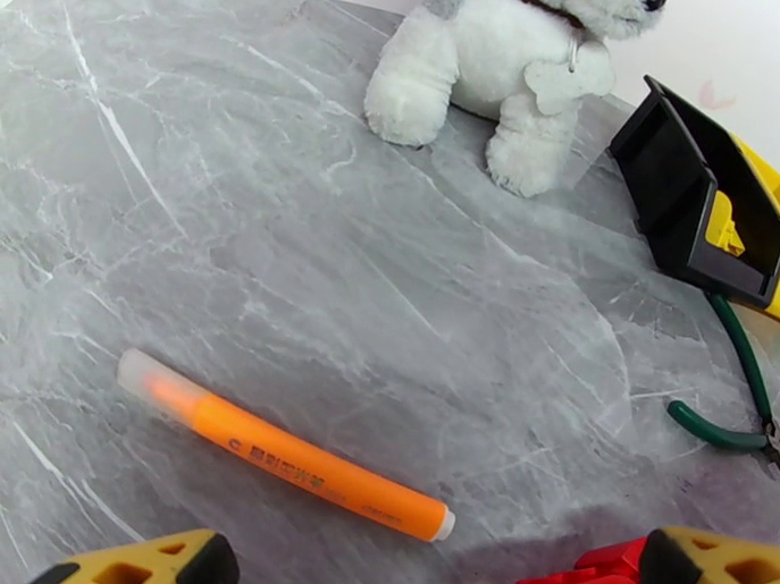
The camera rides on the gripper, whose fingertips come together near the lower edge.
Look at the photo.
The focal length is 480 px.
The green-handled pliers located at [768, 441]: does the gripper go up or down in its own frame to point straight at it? down
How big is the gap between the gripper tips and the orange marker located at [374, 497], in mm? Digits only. 70
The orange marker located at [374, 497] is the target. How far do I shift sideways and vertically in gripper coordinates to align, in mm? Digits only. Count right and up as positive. (-25, -38)
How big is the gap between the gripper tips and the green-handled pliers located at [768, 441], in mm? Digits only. 290
